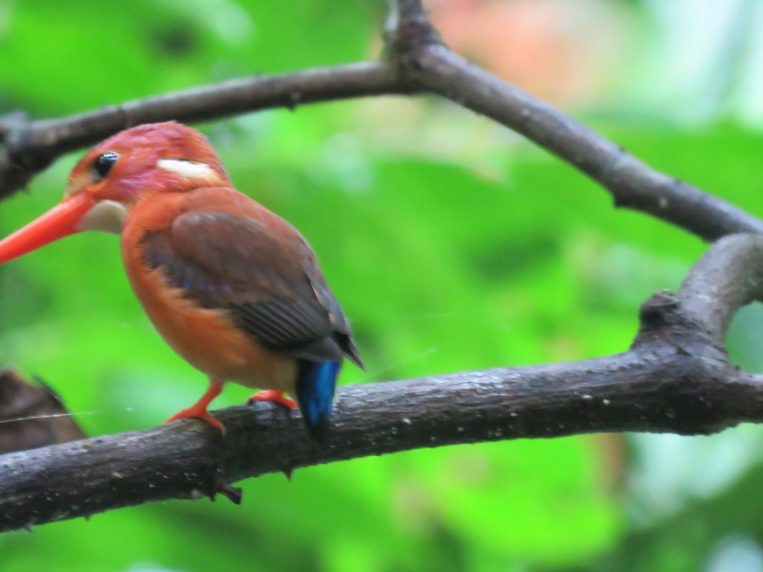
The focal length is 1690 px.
Question: Please report the distance between the lens and the kingfisher near 203,269. Tell me briefly.
Answer: Around 34.6 cm.

